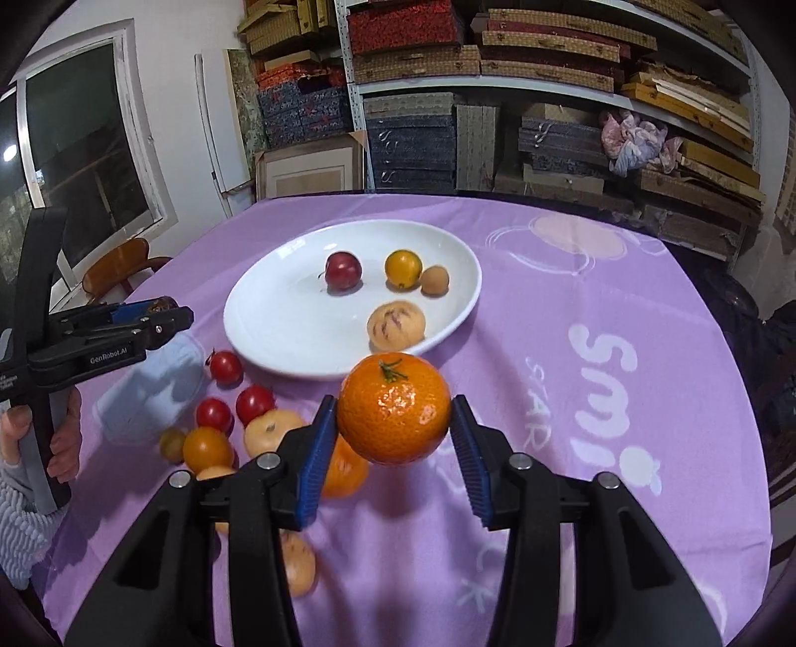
Does the orange mandarin at (394, 408) have a width above 20 mm? Return a boolean.
Answer: true
Quick one: is the orange mandarin at (394, 408) farther from the lens than the plate at (279, 329), or closer?
Answer: closer
